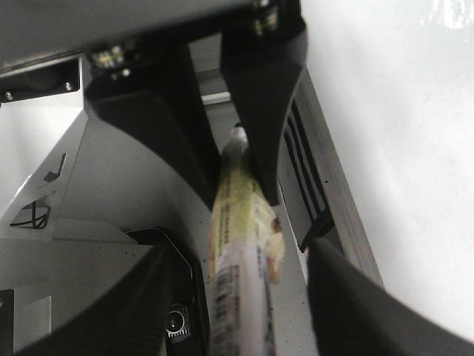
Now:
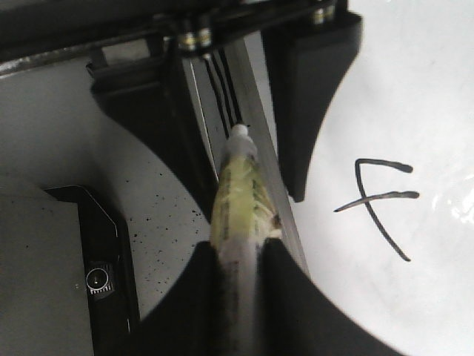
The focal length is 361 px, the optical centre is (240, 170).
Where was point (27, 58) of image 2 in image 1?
moved
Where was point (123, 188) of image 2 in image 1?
[196, 229]
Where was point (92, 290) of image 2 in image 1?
[170, 333]
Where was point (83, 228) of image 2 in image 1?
hidden
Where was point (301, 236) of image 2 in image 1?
hidden
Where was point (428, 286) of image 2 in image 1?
out of view
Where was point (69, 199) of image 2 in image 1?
[148, 241]
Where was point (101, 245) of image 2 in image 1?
[177, 287]
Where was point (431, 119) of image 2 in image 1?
out of view
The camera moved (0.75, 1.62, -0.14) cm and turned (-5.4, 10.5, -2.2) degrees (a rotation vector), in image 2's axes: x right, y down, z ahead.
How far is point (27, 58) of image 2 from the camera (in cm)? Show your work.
In image 1: it moved, so can't triangulate
Depth ≈ 10.0 cm
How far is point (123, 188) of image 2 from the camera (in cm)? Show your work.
In image 1: (196, 229)
Lens distortion: small
Without the rotation = (196, 229) rotated by (5.4, -10.5, 2.2) degrees = (126, 193)
Parallax in y = 193 − 188 = 5 px, too small to triangulate
Depth ≈ 110.4 cm
